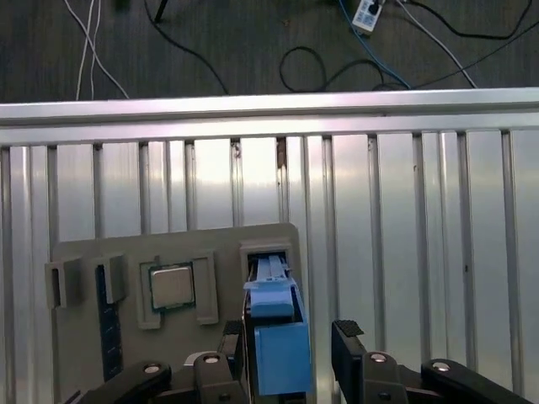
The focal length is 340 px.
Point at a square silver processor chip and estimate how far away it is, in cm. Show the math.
Pixel: (173, 281)
Opposite edges: (151, 289), (192, 285)
Span in pixels = √((192 - 151)² + (289 - 285)²) = 41 px
Actual span ≈ 3.2 cm
Distance = focal length · actual span / span in pixels = 340 · 3.2 / 41 = 26.5 cm
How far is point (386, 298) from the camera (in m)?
0.29
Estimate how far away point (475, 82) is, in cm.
116.4
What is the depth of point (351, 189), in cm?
29.3
